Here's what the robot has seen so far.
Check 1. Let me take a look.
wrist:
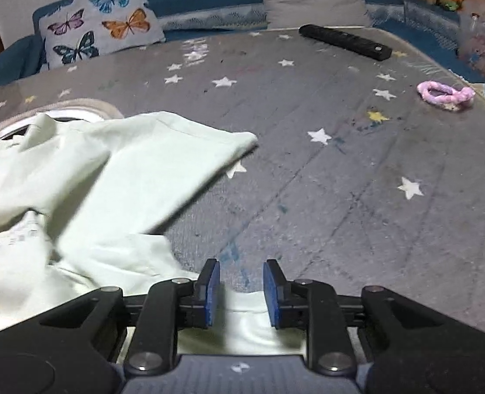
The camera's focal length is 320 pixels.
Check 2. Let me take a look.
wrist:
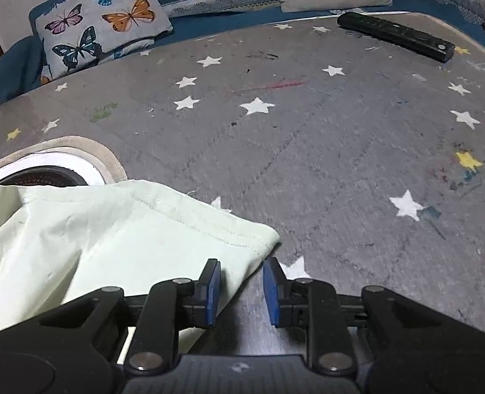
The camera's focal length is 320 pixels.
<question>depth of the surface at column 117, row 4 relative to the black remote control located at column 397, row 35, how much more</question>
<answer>That's about 0.904 m.</answer>
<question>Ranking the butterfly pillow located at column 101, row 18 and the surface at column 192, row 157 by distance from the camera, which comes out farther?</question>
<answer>My answer is the butterfly pillow located at column 101, row 18.</answer>
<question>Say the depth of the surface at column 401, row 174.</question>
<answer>About 0.207 m from the camera.</answer>
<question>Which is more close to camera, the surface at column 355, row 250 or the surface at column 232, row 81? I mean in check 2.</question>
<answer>The surface at column 355, row 250, I think.</answer>
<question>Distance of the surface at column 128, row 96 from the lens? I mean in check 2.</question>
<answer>The camera is 0.342 m from the surface at column 128, row 96.</answer>
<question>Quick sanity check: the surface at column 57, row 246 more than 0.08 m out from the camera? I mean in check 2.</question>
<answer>Yes.</answer>
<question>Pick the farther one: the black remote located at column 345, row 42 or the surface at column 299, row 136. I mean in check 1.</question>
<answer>The black remote located at column 345, row 42 is farther.</answer>
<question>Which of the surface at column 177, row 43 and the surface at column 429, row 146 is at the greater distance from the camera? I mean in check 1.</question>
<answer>The surface at column 177, row 43 lies farther out.</answer>
